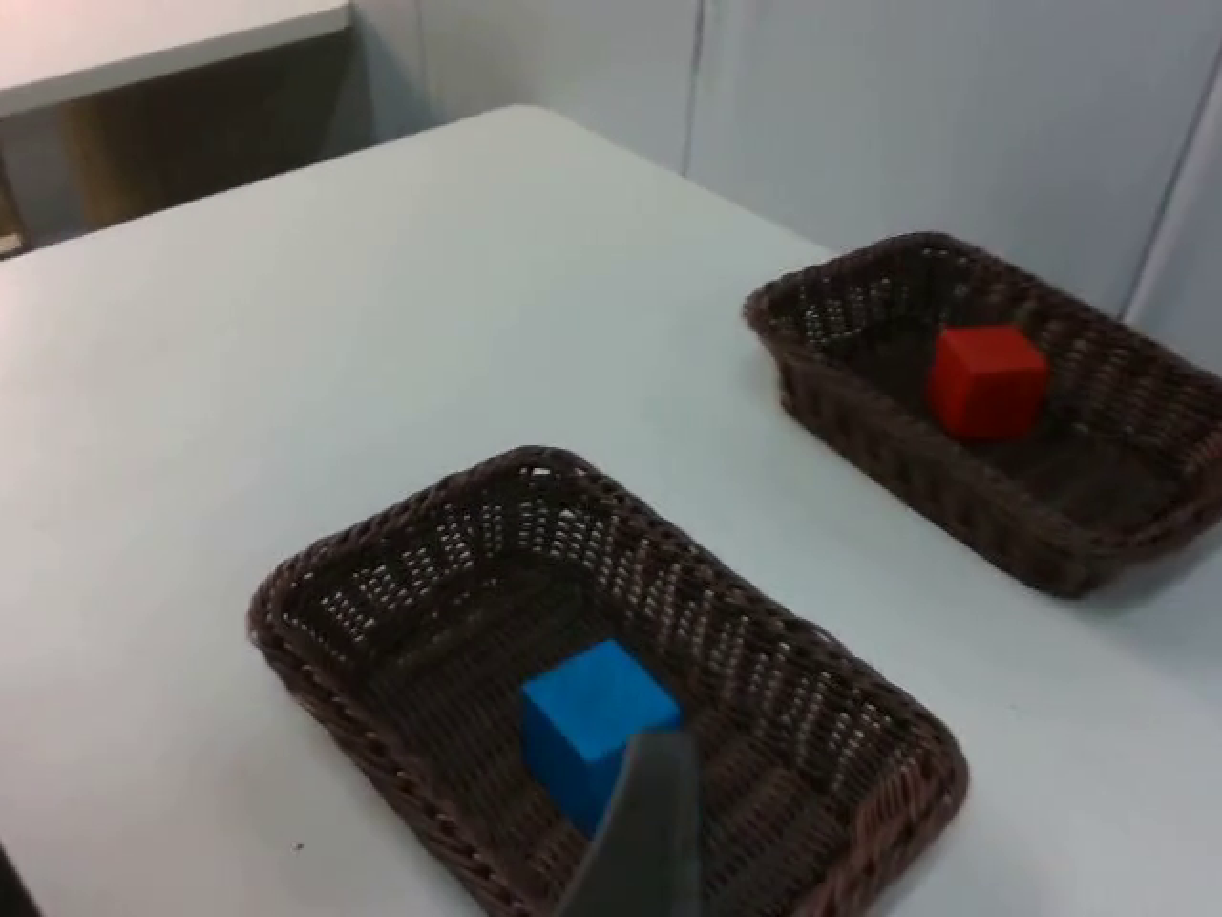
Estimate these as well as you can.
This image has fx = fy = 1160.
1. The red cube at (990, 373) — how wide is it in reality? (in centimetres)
approximately 6.7 centimetres
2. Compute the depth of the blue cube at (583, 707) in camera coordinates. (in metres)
approximately 0.487 metres
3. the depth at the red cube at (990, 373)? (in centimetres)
approximately 67.6 centimetres
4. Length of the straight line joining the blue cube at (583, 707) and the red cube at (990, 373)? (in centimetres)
approximately 33.8 centimetres
